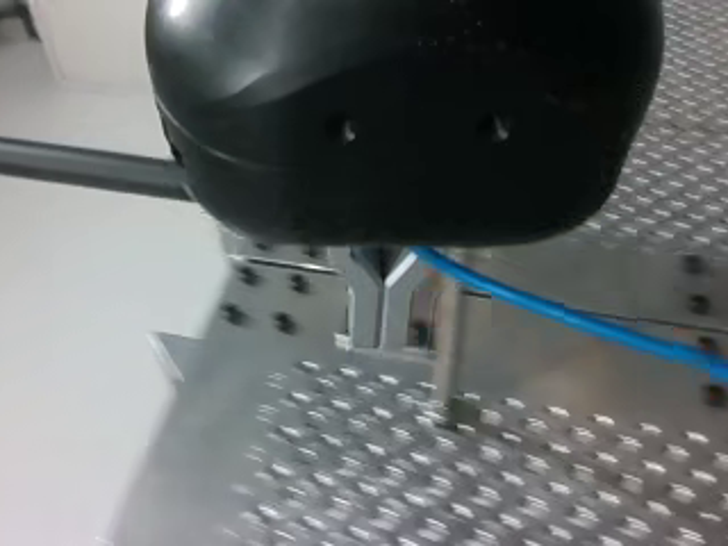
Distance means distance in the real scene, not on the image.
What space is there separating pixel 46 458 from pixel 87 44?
3.667 ft

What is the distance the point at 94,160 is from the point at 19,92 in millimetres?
1581

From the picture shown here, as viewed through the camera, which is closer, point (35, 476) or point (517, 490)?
point (517, 490)

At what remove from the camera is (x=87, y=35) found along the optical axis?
173.6 centimetres

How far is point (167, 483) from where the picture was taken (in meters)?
0.31

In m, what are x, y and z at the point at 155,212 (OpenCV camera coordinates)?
(-0.464, -0.135, 1.524)

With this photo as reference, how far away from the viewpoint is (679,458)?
31.9 centimetres

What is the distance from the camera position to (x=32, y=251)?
144.8 cm

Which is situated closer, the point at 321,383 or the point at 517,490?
the point at 517,490

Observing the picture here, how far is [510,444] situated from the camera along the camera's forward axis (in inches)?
12.64

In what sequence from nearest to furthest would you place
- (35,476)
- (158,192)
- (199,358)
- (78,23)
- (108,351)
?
(199,358), (158,192), (35,476), (108,351), (78,23)

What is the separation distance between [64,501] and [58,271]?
1.731ft

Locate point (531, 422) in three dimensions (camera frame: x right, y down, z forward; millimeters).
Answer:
(79, 70, 331)

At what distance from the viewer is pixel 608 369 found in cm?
35.1

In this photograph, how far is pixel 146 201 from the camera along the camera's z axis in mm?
1549

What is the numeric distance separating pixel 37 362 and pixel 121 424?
0.755 ft

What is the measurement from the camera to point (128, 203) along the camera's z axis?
1545 mm

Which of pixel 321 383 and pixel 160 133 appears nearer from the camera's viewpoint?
pixel 321 383

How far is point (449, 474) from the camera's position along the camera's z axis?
12.20 inches

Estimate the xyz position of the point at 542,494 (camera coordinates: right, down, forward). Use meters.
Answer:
(0.077, 0.096, 0.303)

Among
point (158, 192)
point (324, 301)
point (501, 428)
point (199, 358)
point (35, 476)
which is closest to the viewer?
point (501, 428)

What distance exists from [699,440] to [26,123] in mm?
1820

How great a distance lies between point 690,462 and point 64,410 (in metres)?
1.10
